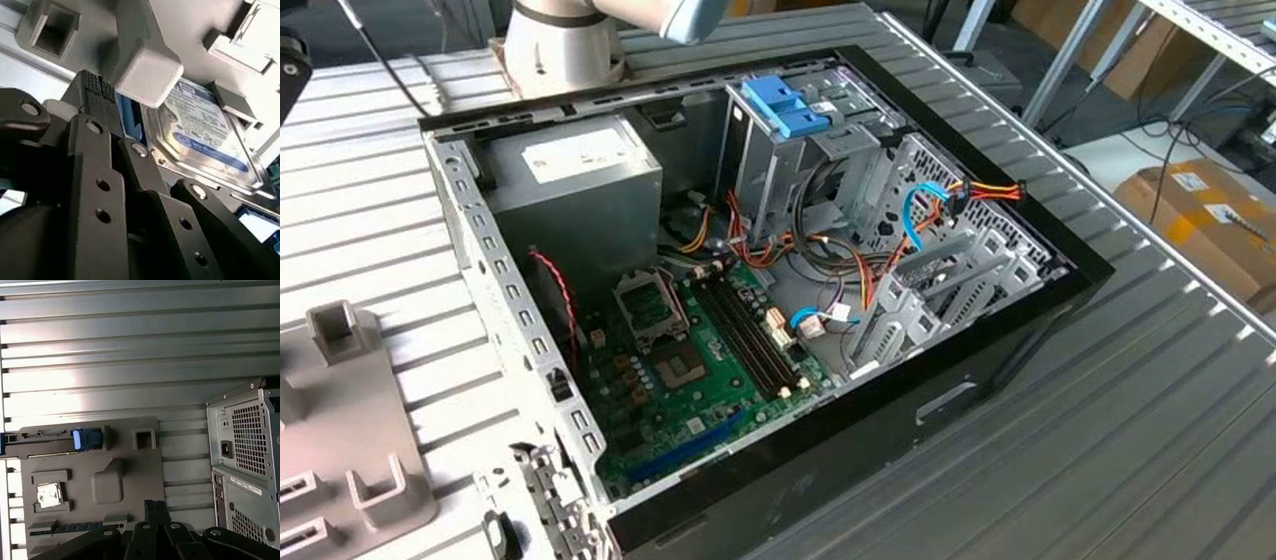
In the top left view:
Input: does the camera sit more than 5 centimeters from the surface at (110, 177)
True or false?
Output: True
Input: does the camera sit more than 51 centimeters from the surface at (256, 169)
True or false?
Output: False
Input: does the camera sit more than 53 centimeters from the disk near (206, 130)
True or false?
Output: False
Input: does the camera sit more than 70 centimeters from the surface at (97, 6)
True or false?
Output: False
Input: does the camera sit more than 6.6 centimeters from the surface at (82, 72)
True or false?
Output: True
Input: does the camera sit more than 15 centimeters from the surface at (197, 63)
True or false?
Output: True
